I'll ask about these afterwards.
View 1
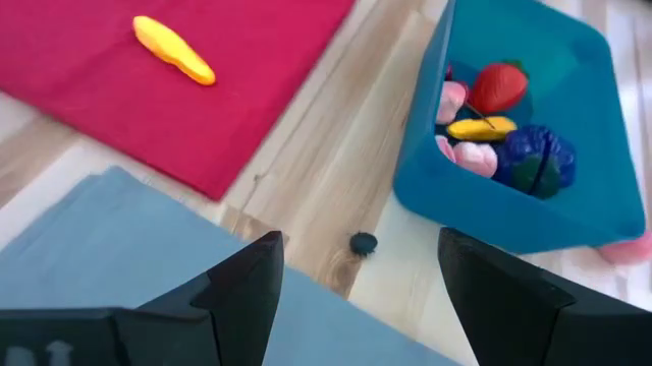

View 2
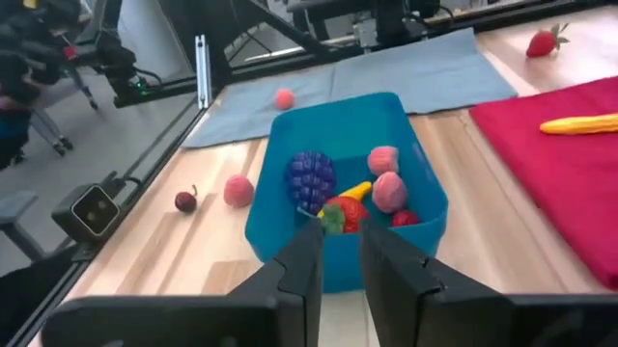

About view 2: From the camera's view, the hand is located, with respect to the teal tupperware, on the left.
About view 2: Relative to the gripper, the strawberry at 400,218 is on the right.
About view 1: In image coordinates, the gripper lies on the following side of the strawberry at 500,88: left.
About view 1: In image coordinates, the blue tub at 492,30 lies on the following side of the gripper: right.
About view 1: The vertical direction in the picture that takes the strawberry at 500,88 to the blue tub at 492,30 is up.
